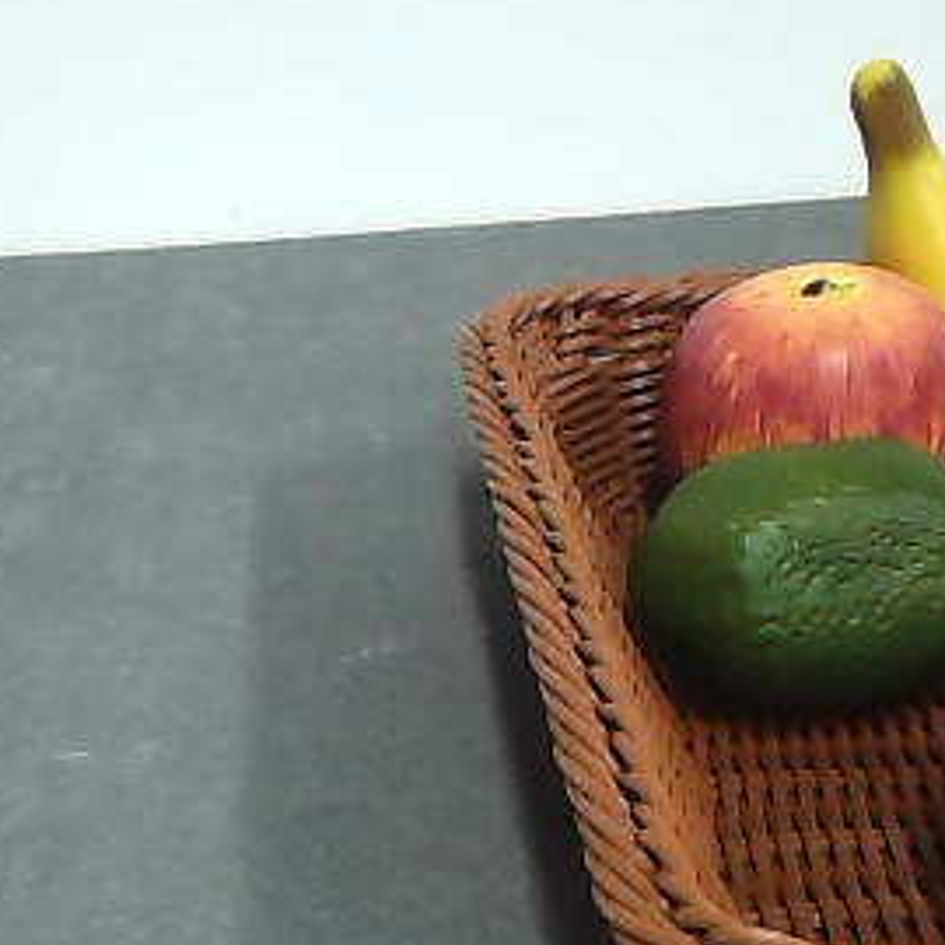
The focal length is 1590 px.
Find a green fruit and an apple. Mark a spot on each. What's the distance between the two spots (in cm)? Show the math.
Green fruit: pixel (834, 572), depth ~ 31.6 cm
Apple: pixel (820, 351), depth ~ 36.3 cm
Gap across the image ~ 5.6 cm
Depth gap = 36.3 - 31.6 = 4.7 cm
Distance = sqrt(gap across the image**2 + depth gap**2) = sqrt(5.6**2 + 4.7**2) = 7.3 cm
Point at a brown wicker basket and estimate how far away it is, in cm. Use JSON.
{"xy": [771, 859], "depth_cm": 30.8}
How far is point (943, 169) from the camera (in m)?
0.397
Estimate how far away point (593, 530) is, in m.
0.409
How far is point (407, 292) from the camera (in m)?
0.641
